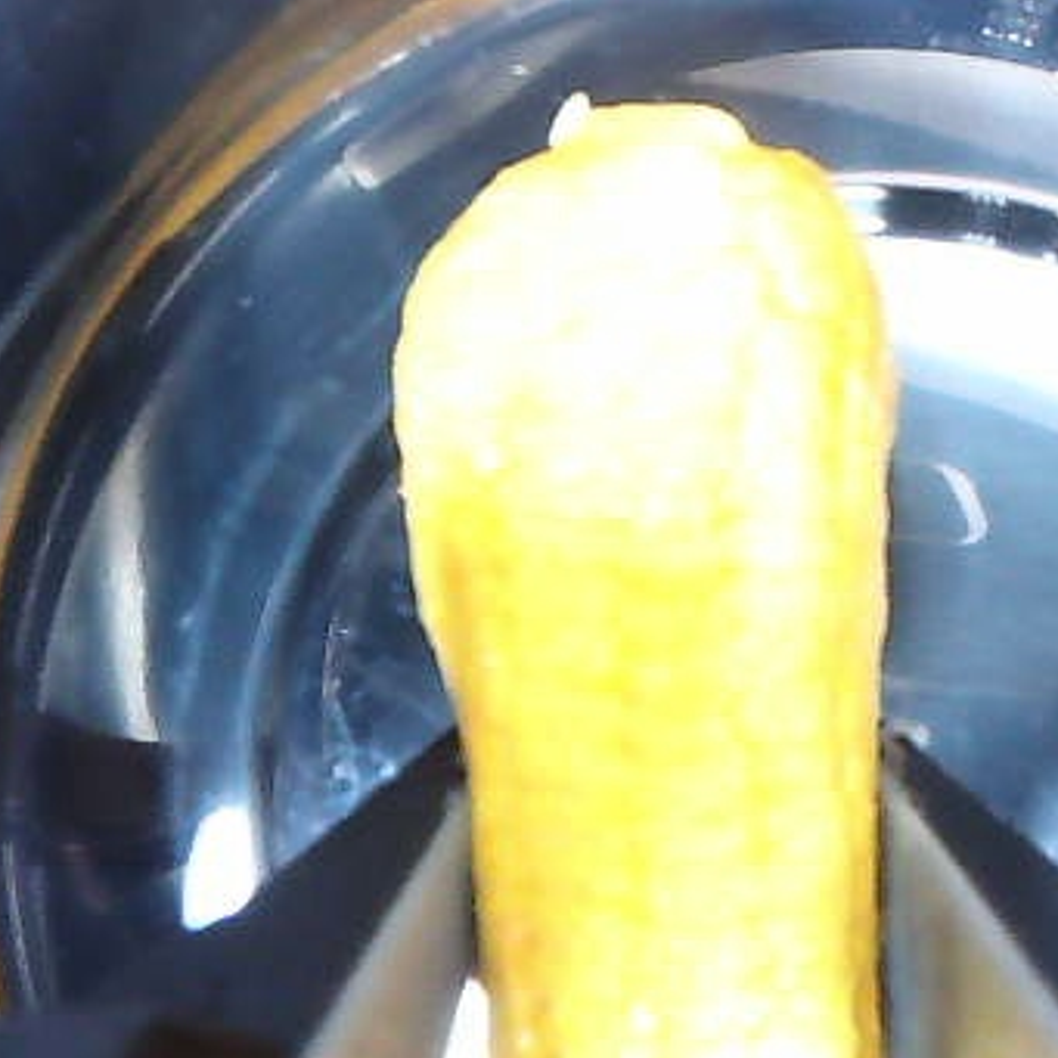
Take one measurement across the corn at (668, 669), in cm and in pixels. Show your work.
Real size ≈ 3.3 cm
Opposite edges: (445, 675), (879, 665)
Size in the image = √((879 − 445)² + (675 − 665)²) = 434 px
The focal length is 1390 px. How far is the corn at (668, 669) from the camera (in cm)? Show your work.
Depth = focal length × real size ÷ size in the image = 1390 × 3.3 ÷ 434 = 10.6 cm
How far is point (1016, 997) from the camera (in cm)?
8.4
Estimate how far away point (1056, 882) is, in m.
0.102
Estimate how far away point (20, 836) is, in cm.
15.2
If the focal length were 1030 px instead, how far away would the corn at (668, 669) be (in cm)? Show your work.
Depth = focal length × real size ÷ size in the image = 1030 × 3.3 ÷ 434 = 7.8 cm
